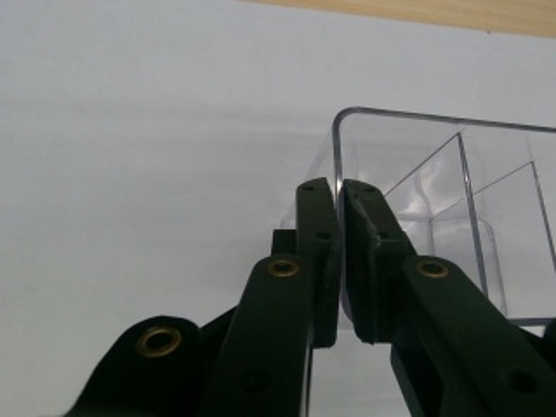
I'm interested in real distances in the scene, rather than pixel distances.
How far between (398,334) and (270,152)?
150 millimetres

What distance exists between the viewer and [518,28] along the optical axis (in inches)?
11.67

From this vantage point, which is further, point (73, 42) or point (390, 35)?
point (390, 35)

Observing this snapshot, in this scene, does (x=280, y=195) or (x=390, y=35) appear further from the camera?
(x=390, y=35)

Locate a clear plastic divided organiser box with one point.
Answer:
[549, 218]

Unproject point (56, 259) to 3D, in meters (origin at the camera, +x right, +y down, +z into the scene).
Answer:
(-0.102, 0.024, 0.182)

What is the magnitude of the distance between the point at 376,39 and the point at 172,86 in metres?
0.136

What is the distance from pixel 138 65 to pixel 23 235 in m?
0.107

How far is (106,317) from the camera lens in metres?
0.177

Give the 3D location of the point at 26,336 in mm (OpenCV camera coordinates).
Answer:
(-108, 55, 171)

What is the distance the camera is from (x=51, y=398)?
6.49 inches

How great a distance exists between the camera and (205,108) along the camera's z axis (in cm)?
21.6

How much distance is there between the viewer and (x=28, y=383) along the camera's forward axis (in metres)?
0.166

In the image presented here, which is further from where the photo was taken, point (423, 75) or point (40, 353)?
point (423, 75)

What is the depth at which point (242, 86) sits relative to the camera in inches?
8.83

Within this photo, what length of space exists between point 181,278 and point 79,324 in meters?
0.047

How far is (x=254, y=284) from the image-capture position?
0.233 ft

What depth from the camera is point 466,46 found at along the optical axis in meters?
0.257
